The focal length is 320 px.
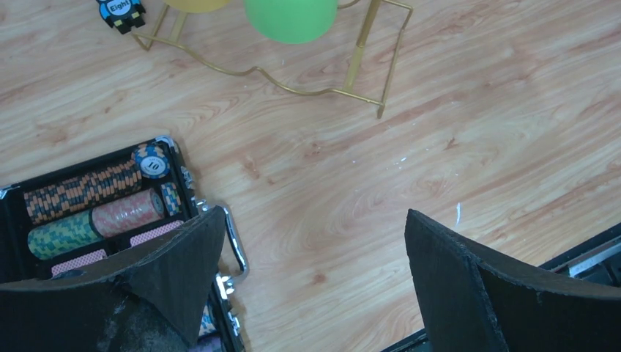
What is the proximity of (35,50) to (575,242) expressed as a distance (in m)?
0.80

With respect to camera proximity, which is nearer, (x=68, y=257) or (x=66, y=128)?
(x=68, y=257)

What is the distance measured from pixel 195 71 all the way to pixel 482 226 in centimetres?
45.3

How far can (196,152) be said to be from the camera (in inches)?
16.68

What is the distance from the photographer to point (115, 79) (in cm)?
43.0

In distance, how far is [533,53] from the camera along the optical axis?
48.3cm

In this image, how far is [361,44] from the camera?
1.340 ft

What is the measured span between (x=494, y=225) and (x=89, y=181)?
0.52 m

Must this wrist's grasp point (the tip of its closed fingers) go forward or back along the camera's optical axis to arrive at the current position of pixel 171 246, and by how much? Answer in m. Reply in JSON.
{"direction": "back", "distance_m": 0.054}

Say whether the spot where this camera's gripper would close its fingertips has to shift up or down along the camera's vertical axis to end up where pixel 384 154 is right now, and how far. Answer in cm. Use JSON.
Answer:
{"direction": "up", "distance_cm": 5.2}

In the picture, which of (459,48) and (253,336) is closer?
(253,336)

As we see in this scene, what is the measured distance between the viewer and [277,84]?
0.43 metres

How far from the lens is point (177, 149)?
397 mm

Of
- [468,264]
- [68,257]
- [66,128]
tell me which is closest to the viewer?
[468,264]

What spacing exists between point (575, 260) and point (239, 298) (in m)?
0.46

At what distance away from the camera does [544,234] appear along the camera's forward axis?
1.443 ft

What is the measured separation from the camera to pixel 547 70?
1.576ft

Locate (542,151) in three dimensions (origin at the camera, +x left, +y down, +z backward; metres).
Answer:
(-0.331, -0.040, -0.459)

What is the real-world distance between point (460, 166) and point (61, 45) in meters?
0.58

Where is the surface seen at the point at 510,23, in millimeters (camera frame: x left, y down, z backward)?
(-302, -242, -488)

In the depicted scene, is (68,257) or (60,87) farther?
(60,87)

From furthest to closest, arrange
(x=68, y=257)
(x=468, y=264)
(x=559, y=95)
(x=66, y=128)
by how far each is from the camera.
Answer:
(x=559, y=95), (x=66, y=128), (x=68, y=257), (x=468, y=264)

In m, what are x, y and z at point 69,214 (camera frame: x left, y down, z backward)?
(0.292, 0.042, -0.370)

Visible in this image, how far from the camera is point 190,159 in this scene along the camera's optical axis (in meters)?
0.42

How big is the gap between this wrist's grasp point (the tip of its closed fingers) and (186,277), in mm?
63

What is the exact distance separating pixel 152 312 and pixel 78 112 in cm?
45.2

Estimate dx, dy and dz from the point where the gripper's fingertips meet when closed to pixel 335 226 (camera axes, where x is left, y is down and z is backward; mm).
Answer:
(-27, 45, -272)
